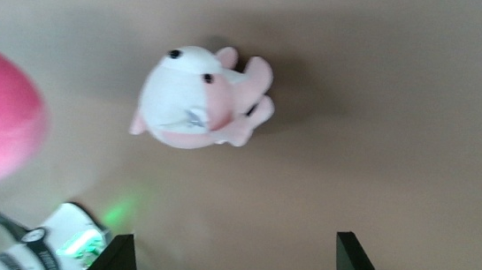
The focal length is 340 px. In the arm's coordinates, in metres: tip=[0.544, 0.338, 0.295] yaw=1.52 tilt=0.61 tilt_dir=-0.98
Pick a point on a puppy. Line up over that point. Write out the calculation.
Puppy: at (201, 101)
Spot straight below the gripper: (371, 63)
Offset right in the picture ~ -0.136 m
Offset up in the picture ~ -0.018 m
Picture right, in the arm's axes = (cos(yaw), sin(yaw)) = (cos(1.52), sin(1.52)) = (0.051, 0.999)
Picture up, in the arm's axes = (-sin(yaw), cos(yaw)) = (-0.999, 0.051)
Move = offset right * picture right + offset up * picture up = -0.136 * (0.051, 0.999) + (-0.018) * (-0.999, 0.051) = (0.011, -0.137) m
Target = tip + move = (0.544, 0.338) + (0.011, -0.137) = (0.555, 0.201) m
Length of the move = sqrt(0.011**2 + (-0.137)**2) = 0.137 m
Already lined up (within 0.02 m)? 0.137 >= 0.02, so no
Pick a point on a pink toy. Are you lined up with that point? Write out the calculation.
Pink toy: at (4, 123)
Spot straight below the gripper: (371, 63)
Offset right in the picture ~ -0.183 m
Offset up in the picture ~ 0.020 m (measured parallel to the ground, though from here the point appears below the landing spot)
Picture right, in the arm's axes = (cos(yaw), sin(yaw)) = (cos(1.52), sin(1.52)) = (0.051, 0.999)
Picture up, in the arm's axes = (-sin(yaw), cos(yaw)) = (-0.999, 0.051)
Move = offset right * picture right + offset up * picture up = -0.183 * (0.051, 0.999) + 0.020 * (-0.999, 0.051) = (-0.029, -0.182) m
Target = tip + move = (0.544, 0.338) + (-0.029, -0.182) = (0.515, 0.156) m
Length of the move = sqrt((-0.029)**2 + (-0.182)**2) = 0.184 m
Lined up (within 0.02 m)? 0.184 >= 0.02, so no
